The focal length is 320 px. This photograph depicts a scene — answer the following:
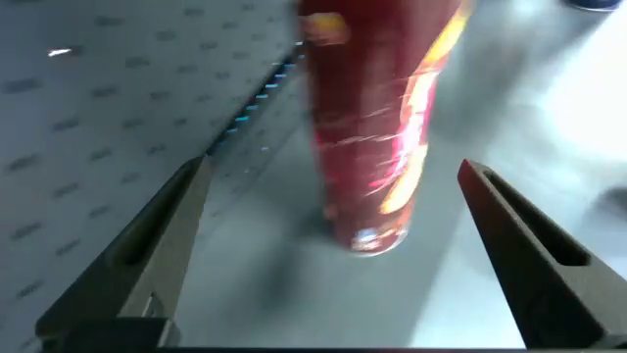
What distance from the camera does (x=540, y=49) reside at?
0.369 metres

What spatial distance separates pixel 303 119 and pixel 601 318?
0.945 ft

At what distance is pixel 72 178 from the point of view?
164 mm

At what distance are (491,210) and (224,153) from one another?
0.206 meters

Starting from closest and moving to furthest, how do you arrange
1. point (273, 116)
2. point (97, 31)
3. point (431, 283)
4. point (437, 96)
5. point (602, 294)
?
1. point (602, 294)
2. point (97, 31)
3. point (431, 283)
4. point (273, 116)
5. point (437, 96)

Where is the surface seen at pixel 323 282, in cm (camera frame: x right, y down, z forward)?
(0.7, 7.7, 24.9)

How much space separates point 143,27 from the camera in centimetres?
17.2

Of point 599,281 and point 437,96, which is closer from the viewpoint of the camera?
point 599,281

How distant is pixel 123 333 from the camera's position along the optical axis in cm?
6.1

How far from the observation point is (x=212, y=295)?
0.831 ft

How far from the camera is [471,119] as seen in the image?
32.4 cm

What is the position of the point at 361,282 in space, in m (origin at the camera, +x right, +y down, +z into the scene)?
(0.036, 0.076, 0.246)

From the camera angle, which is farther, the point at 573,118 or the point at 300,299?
the point at 573,118

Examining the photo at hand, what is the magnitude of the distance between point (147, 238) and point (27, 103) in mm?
105

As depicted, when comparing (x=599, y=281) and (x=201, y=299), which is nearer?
(x=599, y=281)

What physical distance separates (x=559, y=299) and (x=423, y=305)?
0.168 metres

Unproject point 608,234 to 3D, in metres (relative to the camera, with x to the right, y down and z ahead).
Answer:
(0.218, 0.038, 0.242)

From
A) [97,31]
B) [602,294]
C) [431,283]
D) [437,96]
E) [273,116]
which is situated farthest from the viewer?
[437,96]

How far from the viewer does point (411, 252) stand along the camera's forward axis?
0.836ft

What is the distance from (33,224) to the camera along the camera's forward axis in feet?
0.511

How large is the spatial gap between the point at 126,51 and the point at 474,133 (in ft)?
0.954

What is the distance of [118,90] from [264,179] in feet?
0.501

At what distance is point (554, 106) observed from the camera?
319mm
